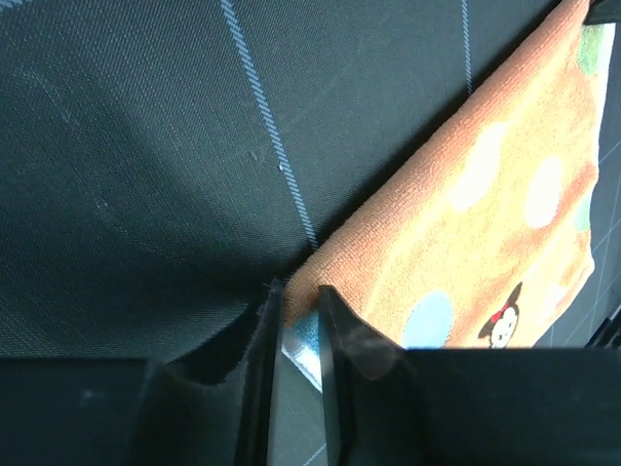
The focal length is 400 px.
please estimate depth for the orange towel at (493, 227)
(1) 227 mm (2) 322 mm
1
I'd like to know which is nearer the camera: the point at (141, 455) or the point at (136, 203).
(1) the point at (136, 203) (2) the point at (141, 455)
2
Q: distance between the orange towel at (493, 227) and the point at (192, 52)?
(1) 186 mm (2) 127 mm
1
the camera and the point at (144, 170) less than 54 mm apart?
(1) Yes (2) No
2
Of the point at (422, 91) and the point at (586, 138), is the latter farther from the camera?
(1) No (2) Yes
2
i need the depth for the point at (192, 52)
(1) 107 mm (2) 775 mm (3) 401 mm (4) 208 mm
1
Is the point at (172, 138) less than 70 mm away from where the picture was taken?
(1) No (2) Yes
1
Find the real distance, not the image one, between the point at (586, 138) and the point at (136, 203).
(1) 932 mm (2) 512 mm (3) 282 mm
3
